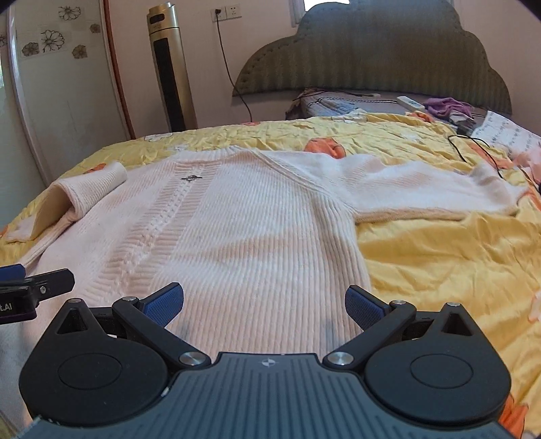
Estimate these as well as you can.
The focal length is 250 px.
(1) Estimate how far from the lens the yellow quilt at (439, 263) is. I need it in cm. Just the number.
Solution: 20.6
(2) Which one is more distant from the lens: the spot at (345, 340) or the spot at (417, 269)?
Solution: spot at (417, 269)
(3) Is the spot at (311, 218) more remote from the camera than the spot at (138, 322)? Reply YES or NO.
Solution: YES
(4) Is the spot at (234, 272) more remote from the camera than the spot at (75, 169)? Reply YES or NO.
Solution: NO
